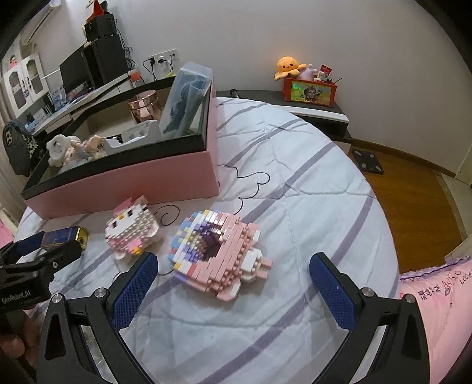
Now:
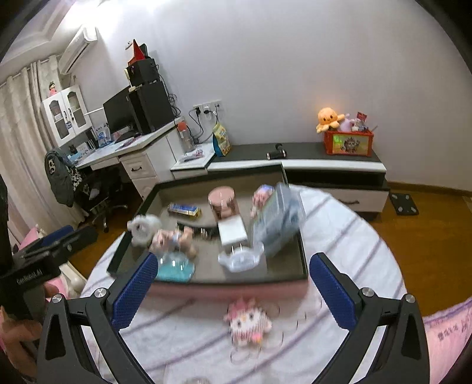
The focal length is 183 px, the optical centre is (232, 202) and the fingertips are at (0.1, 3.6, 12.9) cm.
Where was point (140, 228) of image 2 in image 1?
[56, 144]
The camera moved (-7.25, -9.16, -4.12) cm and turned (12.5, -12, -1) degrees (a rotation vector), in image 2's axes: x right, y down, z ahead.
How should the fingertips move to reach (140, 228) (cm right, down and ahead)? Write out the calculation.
In image 1: (56, 144)
Lens distortion: too large to triangulate
Estimated depth ≈ 27.7 cm
Right of the camera ≈ -15.5 cm
Down from the camera ≈ 4.3 cm
Offset = (right, down, depth) - fingertips = (-15.5, 4.3, 27.7) - (0.1, 3.6, 12.9) = (-15.6, 0.7, 14.8) cm
Is that point where the fingertips would close? no
